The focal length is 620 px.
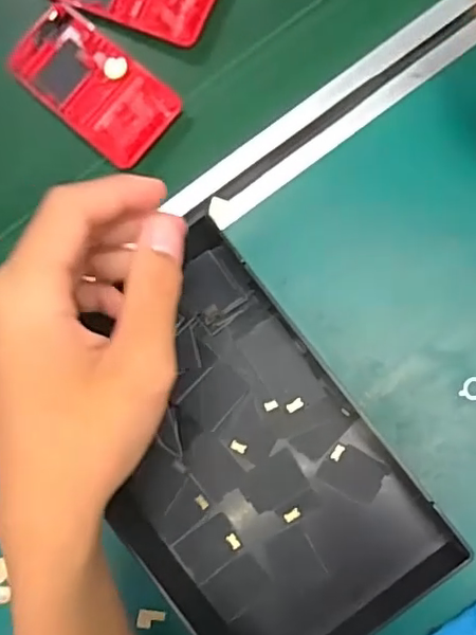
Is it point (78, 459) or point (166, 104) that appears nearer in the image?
point (78, 459)

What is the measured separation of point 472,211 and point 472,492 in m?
0.184

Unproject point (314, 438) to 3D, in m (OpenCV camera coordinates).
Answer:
(0.051, 0.081, 0.388)

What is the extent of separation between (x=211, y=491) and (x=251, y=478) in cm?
2.8

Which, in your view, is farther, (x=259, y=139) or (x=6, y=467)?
(x=259, y=139)

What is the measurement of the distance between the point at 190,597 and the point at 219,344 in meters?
0.167

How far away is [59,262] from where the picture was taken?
0.826 ft

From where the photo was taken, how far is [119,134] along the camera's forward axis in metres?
0.463

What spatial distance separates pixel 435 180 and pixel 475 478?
0.198 metres

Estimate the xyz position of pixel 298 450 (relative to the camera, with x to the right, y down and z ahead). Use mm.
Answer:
(40, 89, 389)

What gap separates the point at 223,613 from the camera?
1.252 feet

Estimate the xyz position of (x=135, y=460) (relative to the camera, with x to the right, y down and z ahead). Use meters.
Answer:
(-0.043, 0.064, 0.265)

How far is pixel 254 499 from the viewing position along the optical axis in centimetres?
39.0

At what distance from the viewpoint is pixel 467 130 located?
41.2 centimetres

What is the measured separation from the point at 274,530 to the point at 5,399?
0.203 meters

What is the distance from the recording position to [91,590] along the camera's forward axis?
0.270 metres

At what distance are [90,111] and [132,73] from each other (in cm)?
3.9

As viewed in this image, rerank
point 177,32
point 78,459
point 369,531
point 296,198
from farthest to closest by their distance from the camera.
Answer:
1. point 177,32
2. point 296,198
3. point 369,531
4. point 78,459

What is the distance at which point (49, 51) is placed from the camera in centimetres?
48.4

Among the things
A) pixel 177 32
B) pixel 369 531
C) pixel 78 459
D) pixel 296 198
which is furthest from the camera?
pixel 177 32

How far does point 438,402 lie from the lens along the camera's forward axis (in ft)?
1.281

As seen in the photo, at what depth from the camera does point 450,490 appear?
0.381 metres

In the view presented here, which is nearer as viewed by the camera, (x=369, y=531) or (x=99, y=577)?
(x=99, y=577)
